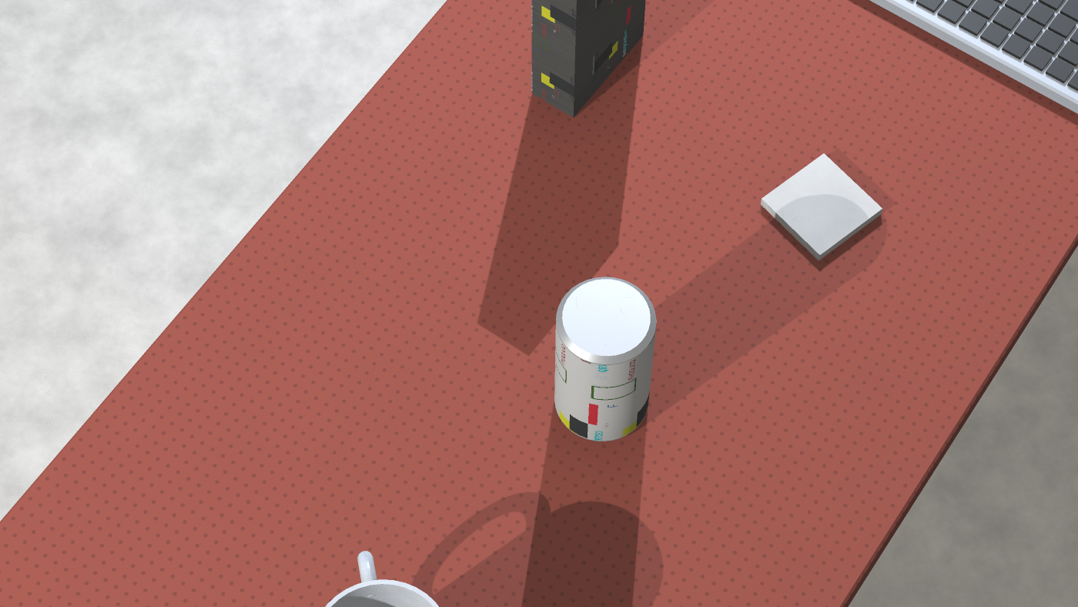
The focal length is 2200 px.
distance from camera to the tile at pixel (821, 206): 1.62 meters
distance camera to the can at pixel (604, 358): 1.43 meters
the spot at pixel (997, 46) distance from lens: 1.68 meters
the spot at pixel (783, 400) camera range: 1.55 meters
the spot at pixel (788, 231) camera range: 1.62 meters
